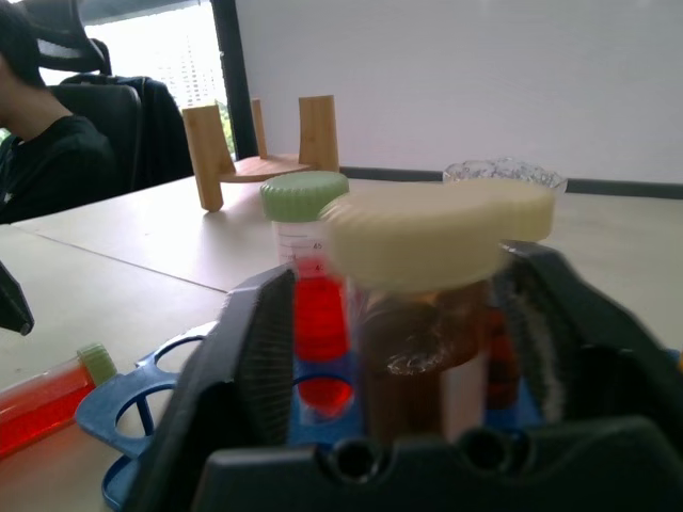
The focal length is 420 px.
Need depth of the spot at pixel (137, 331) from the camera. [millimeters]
301 mm
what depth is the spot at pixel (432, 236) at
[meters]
0.081 m
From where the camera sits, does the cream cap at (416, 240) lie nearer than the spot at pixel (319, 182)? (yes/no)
yes
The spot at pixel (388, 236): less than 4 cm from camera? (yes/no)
no
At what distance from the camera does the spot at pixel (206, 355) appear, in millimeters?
68 mm
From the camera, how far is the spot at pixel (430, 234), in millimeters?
81 mm
